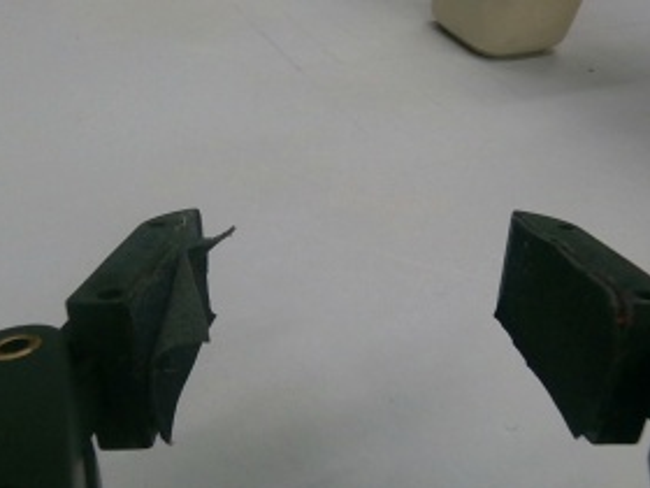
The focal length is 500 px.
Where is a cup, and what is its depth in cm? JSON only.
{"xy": [507, 24], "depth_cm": 31.6}
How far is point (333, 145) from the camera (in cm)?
24.3
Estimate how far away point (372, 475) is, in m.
0.14
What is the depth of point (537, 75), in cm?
32.9
